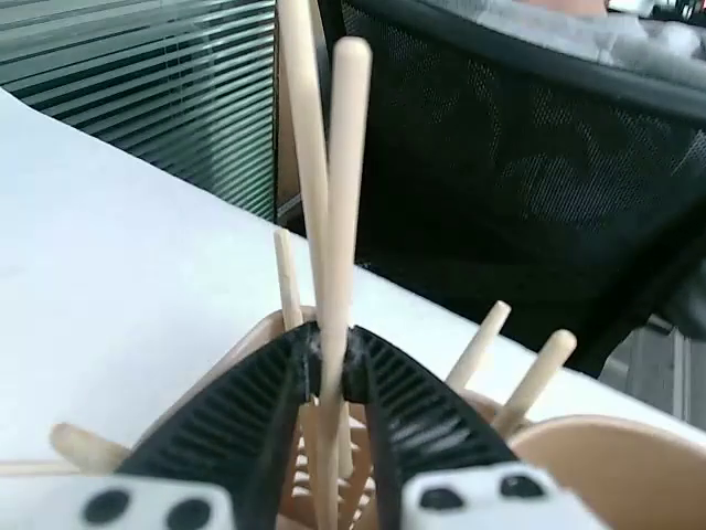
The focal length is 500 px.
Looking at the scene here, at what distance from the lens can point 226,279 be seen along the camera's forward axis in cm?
36.5

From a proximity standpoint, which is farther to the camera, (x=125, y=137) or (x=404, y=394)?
(x=125, y=137)

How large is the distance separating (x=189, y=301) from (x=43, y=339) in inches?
3.46

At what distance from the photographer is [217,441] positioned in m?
0.090

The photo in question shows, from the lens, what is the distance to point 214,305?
1.140ft

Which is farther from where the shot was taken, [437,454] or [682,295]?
[682,295]

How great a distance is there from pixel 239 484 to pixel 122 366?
0.258 meters

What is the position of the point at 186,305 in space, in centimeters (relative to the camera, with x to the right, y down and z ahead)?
(-12.1, 2.7, 34.4)

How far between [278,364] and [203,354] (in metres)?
0.222

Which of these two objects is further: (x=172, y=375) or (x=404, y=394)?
(x=172, y=375)

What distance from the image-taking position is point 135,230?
0.385 m

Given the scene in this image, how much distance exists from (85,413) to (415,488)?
0.266m

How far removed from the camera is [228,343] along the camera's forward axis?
32.7 centimetres

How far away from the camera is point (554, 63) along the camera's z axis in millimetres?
384

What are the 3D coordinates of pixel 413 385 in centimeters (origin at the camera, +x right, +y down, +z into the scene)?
(1.1, 2.6, 10.8)

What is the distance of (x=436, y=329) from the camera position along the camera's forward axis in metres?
0.360

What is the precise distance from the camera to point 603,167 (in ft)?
1.421

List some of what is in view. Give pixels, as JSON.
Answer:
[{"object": "dark mesh chair", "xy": [530, 145]}]
